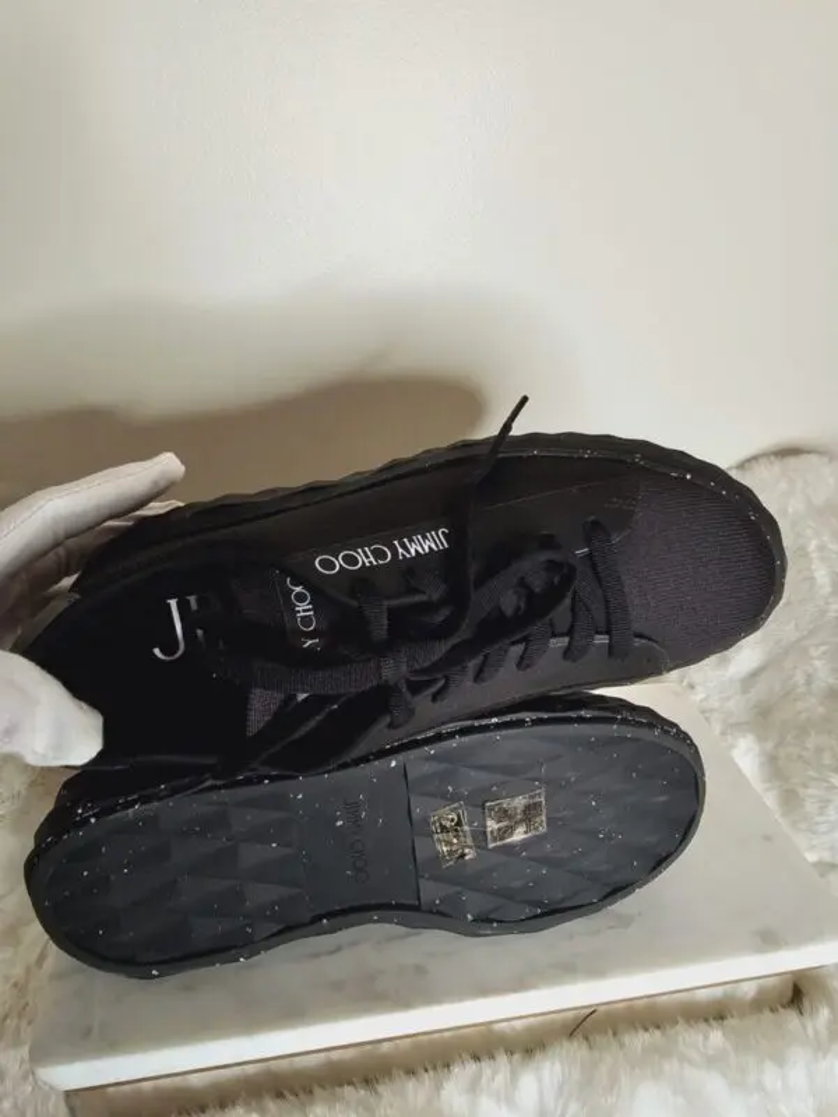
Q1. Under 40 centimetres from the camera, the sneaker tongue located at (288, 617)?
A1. No.

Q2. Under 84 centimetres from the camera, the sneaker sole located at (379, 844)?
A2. Yes.

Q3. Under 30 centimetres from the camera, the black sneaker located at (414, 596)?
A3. No.

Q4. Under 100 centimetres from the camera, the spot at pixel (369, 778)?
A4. Yes.

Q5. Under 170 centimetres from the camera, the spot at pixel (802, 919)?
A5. Yes.

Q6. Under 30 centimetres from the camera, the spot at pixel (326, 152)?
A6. No.

